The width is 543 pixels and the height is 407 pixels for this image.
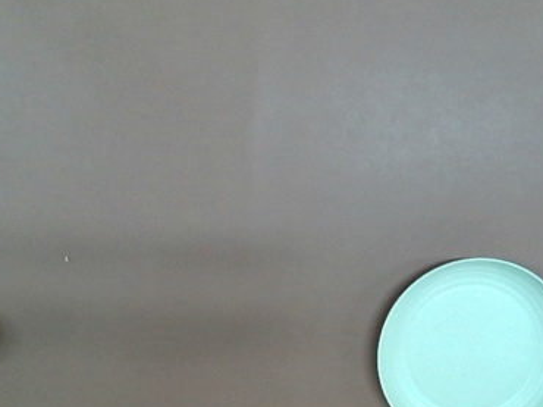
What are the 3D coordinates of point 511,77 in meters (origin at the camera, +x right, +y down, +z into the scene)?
(0.265, -0.140, 0.610)

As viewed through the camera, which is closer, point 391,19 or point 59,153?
point 391,19

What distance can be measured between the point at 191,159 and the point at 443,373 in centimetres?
37.5

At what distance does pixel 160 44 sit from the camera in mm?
646

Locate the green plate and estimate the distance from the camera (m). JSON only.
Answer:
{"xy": [476, 353], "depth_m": 0.620}

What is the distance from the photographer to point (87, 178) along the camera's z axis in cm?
66.0

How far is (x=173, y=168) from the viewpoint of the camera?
0.65 metres

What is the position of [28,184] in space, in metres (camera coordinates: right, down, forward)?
(-0.269, -0.020, 0.666)

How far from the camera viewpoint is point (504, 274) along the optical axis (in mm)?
608

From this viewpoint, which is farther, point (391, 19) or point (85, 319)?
point (85, 319)

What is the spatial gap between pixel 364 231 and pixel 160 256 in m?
0.23

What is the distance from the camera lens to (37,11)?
65.7cm

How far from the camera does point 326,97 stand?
0.63 m

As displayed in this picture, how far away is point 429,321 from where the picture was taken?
0.62 metres

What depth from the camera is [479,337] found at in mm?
620

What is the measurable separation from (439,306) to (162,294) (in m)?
0.32

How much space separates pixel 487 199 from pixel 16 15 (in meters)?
0.56

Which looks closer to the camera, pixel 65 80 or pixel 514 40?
pixel 514 40
